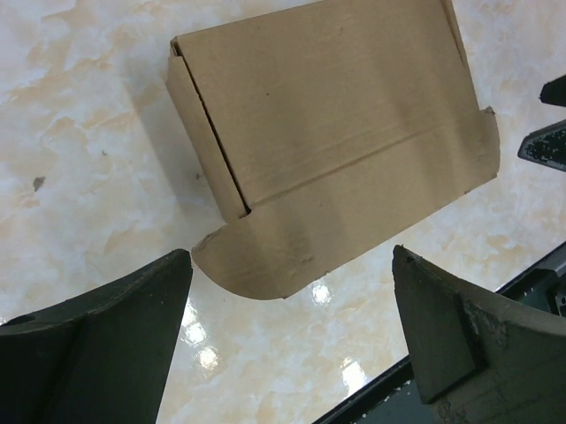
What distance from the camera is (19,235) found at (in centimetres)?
18.3

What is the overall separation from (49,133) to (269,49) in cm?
12.8

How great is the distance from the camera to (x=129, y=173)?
0.665ft

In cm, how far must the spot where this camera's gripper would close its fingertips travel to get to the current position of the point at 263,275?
3.4

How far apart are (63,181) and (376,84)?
0.185 meters

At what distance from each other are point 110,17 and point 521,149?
0.240 m

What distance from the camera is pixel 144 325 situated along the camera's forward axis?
104mm

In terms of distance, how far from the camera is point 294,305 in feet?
0.805

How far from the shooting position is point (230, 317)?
22.8 cm

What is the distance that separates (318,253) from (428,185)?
8.6cm

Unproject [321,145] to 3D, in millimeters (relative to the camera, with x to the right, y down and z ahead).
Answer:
(18, -36, 187)

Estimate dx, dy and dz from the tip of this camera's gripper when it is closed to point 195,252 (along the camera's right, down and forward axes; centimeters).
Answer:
(-4.9, 0.2, 3.2)

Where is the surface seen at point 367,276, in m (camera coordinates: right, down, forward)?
(0.062, 0.049, 0.268)

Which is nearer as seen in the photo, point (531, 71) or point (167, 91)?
point (167, 91)

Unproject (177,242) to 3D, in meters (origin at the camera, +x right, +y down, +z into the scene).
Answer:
(-0.068, 0.019, 0.214)

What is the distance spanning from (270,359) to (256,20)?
8.32 inches

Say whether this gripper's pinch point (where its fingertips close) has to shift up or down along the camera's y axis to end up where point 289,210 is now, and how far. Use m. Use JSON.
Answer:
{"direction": "up", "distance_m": 0.020}

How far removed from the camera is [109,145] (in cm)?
19.8

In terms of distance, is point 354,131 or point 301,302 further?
point 301,302

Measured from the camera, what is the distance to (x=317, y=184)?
185 mm

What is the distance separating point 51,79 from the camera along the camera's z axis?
0.187 m

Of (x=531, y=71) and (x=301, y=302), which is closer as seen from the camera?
(x=301, y=302)

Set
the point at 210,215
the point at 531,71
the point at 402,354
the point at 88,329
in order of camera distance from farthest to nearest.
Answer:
the point at 531,71
the point at 402,354
the point at 210,215
the point at 88,329

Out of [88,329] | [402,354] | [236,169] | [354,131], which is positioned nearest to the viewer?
[88,329]

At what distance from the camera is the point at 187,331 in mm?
218

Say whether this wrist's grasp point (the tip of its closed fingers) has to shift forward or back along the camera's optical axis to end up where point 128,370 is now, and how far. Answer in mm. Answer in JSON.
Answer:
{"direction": "back", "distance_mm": 55}

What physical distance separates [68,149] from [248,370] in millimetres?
177
